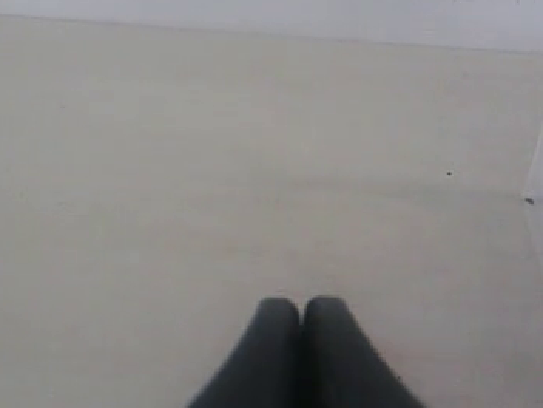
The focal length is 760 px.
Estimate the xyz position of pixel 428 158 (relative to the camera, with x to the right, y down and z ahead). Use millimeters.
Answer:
(108, -31, 519)

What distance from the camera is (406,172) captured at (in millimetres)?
504

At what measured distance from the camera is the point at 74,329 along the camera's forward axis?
384 millimetres

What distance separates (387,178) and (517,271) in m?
0.111

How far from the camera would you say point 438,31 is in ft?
2.149

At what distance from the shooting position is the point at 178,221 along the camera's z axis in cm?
45.8

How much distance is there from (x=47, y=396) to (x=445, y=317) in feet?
0.645

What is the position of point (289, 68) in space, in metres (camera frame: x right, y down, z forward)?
(0.015, -0.113, 0.629)

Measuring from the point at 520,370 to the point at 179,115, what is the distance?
0.310m

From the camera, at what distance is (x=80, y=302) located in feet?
1.315

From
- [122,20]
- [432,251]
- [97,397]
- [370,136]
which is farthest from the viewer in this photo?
[122,20]

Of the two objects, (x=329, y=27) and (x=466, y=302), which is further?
(x=329, y=27)

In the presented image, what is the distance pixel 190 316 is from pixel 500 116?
0.305 metres

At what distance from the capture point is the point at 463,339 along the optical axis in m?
0.380

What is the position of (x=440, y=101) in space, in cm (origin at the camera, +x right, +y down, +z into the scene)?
(13.3, -8.1, 58.8)

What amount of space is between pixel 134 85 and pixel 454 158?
10.00 inches

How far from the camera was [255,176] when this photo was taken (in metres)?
0.497

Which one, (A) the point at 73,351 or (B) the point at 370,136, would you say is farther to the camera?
(B) the point at 370,136

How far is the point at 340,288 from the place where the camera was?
0.410 meters

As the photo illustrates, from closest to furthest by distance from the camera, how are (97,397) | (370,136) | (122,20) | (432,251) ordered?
(97,397) → (432,251) → (370,136) → (122,20)

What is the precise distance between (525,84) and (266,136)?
231 millimetres

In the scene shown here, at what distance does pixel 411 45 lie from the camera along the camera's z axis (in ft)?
2.198

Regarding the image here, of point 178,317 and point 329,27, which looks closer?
point 178,317
